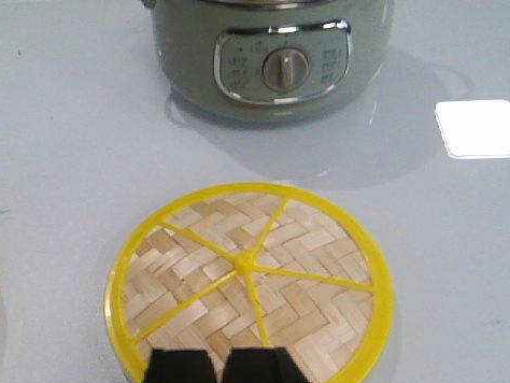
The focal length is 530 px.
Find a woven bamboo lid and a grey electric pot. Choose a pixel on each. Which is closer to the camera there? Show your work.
Woven bamboo lid: pixel (242, 264), depth ~ 39.9 cm
Grey electric pot: pixel (250, 59), depth ~ 46.5 cm
Compare the depths: 39.9 < 46.5
Closer: woven bamboo lid
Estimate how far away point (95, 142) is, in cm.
55.3
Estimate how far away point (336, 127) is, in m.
0.55
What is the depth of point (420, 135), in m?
0.53
